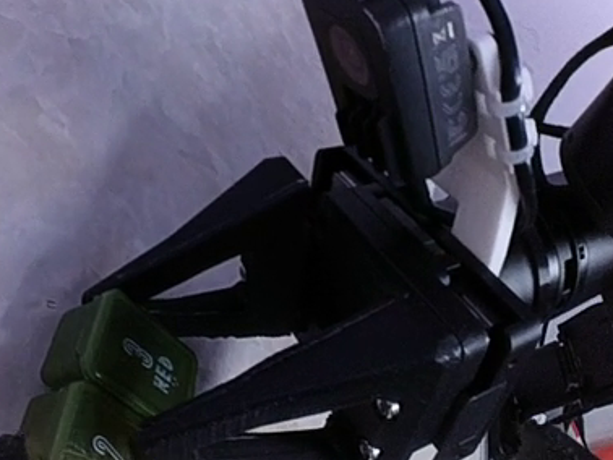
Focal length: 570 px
Can you tell if the spot at pixel (135, 191) is more than 0.39 m away from the camera?
Answer:
no
From the spot at pixel (174, 323), how far is the spot at pixel (461, 332)?
Answer:
0.096 m
Along the viewing direction, how far away is the spot at pixel (216, 25)?
Answer:
0.331 m
Guess how far the spot at pixel (534, 0) is from the lens.
Answer:
0.541 m
Ranking the spot at pixel (174, 323) and the spot at pixel (83, 365) by distance from the camera, which comes out farther?
Answer:
the spot at pixel (174, 323)
Checking: how far is the spot at pixel (83, 365) from the spot at pixel (576, 242)?
Answer:
0.164 m
Need the closer of the spot at pixel (576, 242) and the spot at pixel (461, 332) to the camera.
Answer:
the spot at pixel (461, 332)
If you measured straight from the spot at pixel (135, 191) to the spot at pixel (534, 0) with a ruler, what would you get?
Answer:
0.504 m
